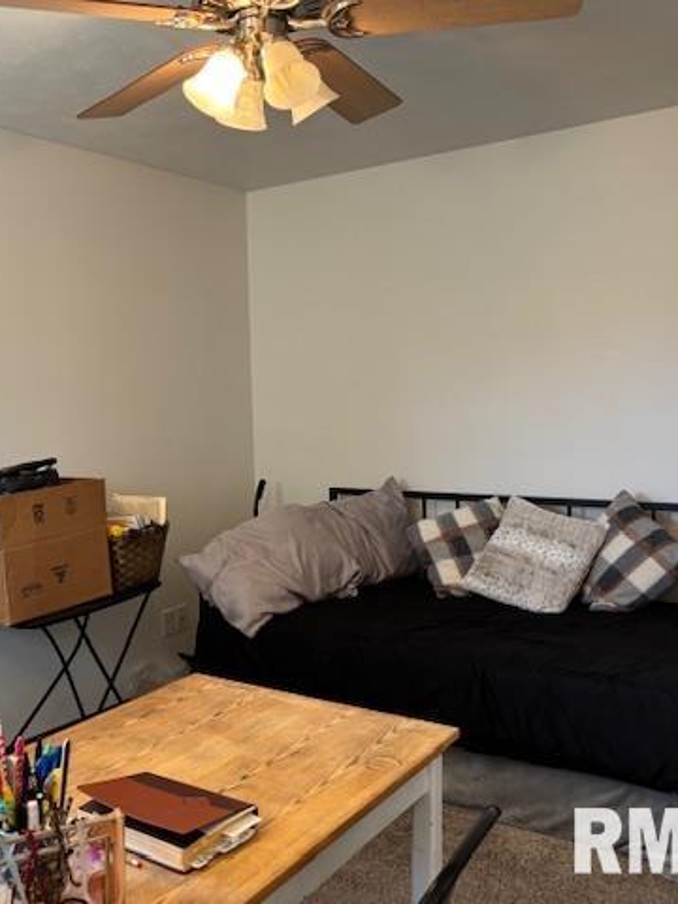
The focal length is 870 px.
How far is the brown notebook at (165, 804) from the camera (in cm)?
122.8
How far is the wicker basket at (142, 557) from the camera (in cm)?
305.9
